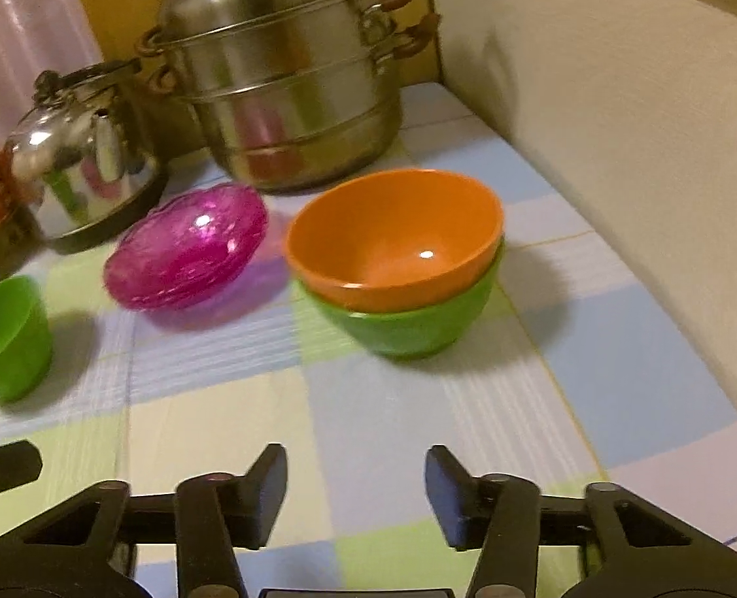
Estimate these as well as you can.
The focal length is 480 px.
- I need to know which is nearer the camera, the spot at pixel (108, 52) or the spot at pixel (694, 417).
- The spot at pixel (694, 417)
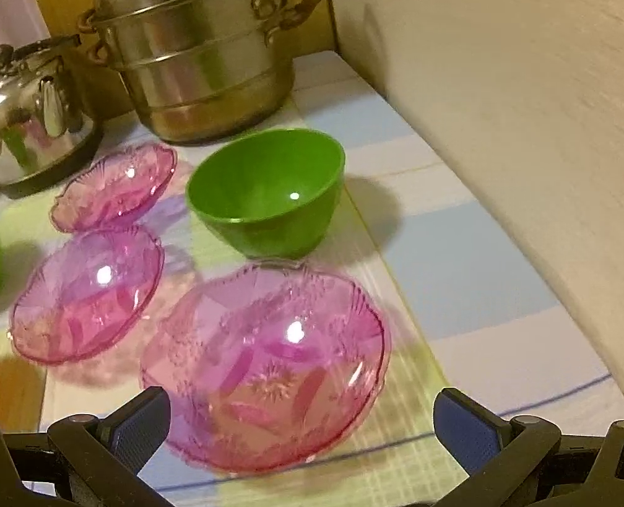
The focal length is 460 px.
- I need to know which is nearer the camera, the spot at pixel (76, 27) or the spot at pixel (532, 118).
- The spot at pixel (532, 118)
